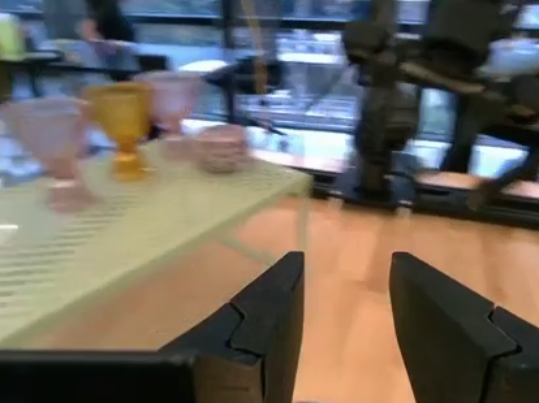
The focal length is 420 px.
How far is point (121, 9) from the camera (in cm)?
345.2
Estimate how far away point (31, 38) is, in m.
2.286
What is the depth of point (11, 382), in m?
0.035
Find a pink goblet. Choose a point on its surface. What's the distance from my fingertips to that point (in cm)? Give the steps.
Where the fingertips would meet: pixel (346, 270), depth: about 11.0 cm
Pink goblet: pixel (44, 120), depth: about 33.9 cm
Forward = object depth - fingertip depth = 33.9 - 11.0 = 22.9 cm
Right of the fingertips: about -22.3 cm
Down from the fingertips: about -8.1 cm
Straight-line distance = sqrt(forward^2 + right^2 + down^2) = sqrt(22.9^2 + (-22.3)^2 + (-8.1)^2) = 33.0 cm
